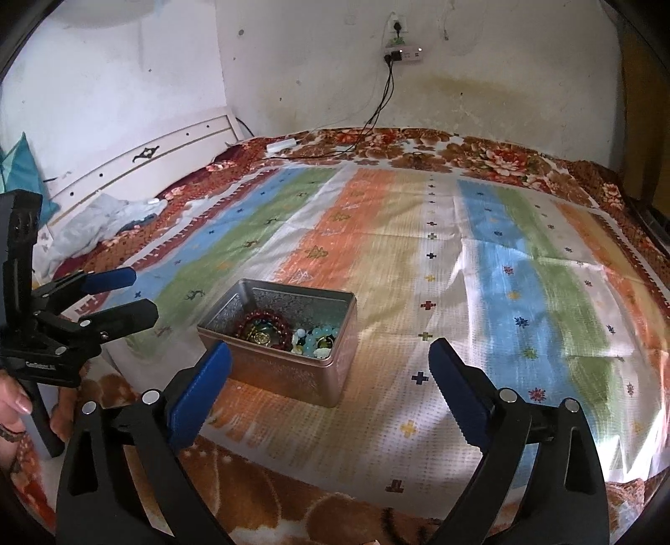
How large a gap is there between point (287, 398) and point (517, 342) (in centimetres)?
27.9

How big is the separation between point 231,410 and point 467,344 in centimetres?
26.4

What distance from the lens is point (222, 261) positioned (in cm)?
44.6

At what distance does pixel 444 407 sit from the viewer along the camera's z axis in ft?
0.656

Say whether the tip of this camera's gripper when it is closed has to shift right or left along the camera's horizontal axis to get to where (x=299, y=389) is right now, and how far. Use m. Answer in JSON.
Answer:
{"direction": "left", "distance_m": 0.033}

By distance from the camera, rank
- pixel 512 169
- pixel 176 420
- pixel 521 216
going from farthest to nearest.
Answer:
1. pixel 512 169
2. pixel 521 216
3. pixel 176 420

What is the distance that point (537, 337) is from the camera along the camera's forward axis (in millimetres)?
251

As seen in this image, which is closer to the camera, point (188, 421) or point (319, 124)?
point (188, 421)

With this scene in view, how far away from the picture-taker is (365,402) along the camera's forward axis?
0.220 m

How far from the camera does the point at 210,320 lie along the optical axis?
0.245m

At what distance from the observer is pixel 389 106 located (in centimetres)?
97.2

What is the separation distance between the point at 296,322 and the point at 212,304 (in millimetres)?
143

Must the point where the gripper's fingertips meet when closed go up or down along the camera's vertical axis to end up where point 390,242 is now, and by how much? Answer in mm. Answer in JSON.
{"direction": "up", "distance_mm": 95}

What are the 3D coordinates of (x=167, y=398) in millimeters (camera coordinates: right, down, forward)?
(-56, 41, 66)

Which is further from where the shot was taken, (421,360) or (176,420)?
(421,360)

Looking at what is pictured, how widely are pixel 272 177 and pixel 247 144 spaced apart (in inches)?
20.57

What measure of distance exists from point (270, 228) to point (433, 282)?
348 mm

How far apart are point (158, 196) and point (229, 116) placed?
0.714 metres

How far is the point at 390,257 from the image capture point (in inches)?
16.53

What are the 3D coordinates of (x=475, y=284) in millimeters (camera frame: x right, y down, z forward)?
(214, 15, 349)

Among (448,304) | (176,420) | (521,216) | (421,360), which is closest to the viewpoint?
(176,420)

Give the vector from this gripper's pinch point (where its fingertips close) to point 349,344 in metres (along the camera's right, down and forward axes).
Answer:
(0.014, 0.031, 0.114)

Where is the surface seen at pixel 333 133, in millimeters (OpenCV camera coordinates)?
(-1, -677, 1106)

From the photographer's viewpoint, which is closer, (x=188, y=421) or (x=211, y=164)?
(x=188, y=421)

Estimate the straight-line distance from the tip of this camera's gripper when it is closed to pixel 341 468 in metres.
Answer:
0.124

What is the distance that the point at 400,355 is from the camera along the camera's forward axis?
0.859ft

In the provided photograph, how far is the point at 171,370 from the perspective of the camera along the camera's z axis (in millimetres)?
252
